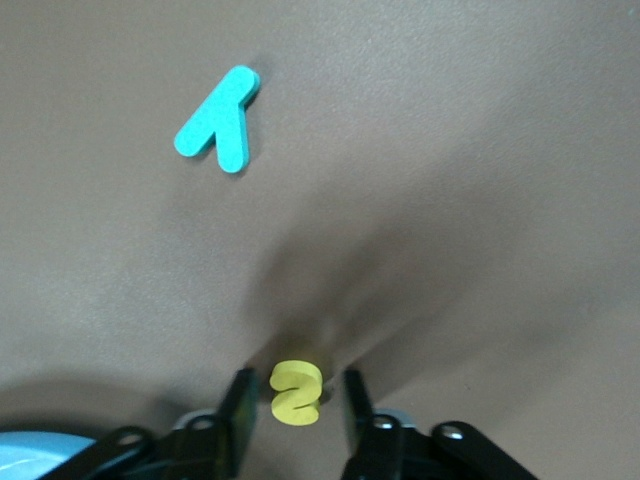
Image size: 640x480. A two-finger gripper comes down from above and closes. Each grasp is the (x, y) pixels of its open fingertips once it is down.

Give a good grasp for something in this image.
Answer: [[181, 210], [287, 17]]

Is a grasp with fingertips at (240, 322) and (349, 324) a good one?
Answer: No

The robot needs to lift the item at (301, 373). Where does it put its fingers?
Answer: [[246, 388], [349, 391]]

